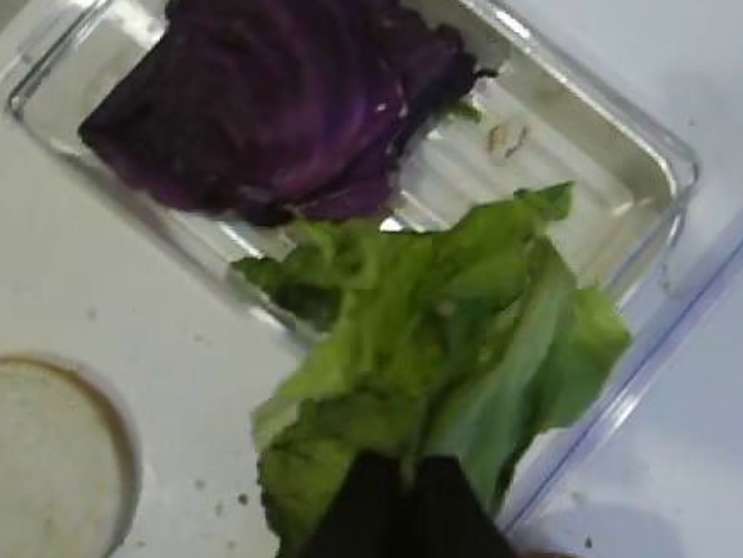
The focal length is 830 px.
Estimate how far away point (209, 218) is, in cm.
31.6
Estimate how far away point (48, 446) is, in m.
0.301
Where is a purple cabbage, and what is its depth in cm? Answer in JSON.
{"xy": [286, 87], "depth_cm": 28.0}
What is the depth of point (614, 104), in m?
0.326
